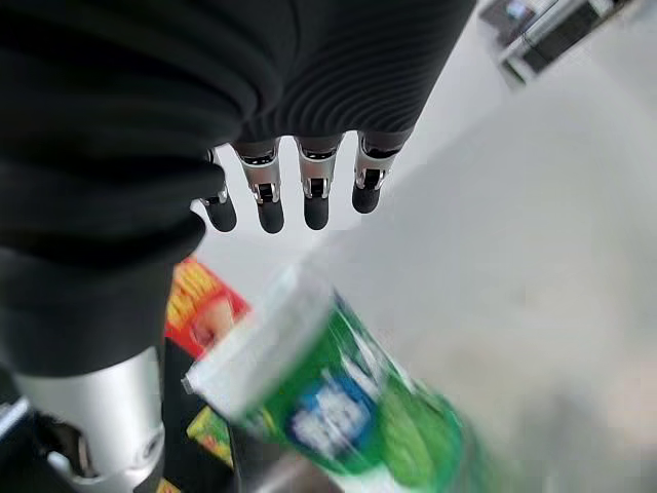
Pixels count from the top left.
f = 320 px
Operator: How far is the spot at pixel <280, 75> from me, looking through this camera, in centimetres? Leave out the unit.
Robot: 5.9
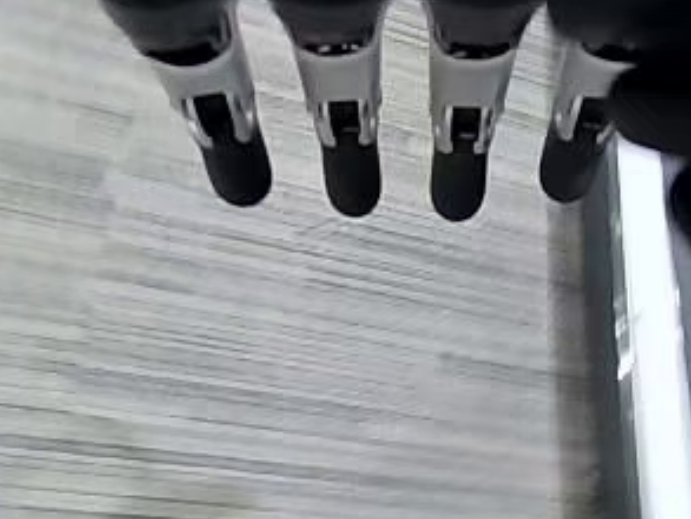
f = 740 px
Operator: How far is the spot at pixel <446, 376> from me, looking through this camera, in centimetres? Leave out the unit.
Robot: 68.2
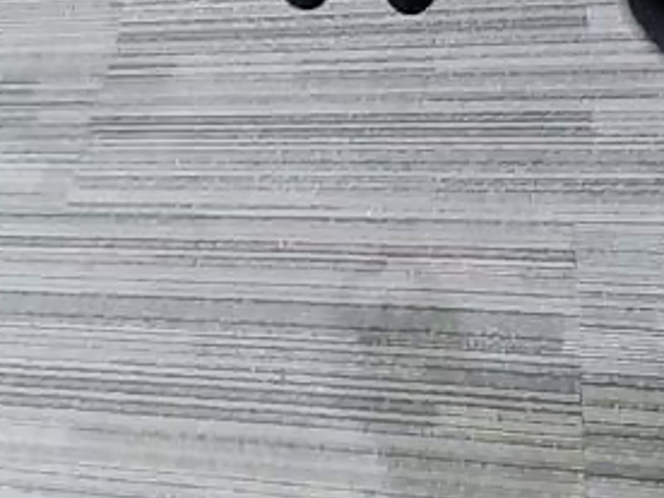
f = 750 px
Operator: How far is the spot at pixel <299, 427> from me, looking through this camera, in centimetres? Leave out the unit.
Robot: 59.7
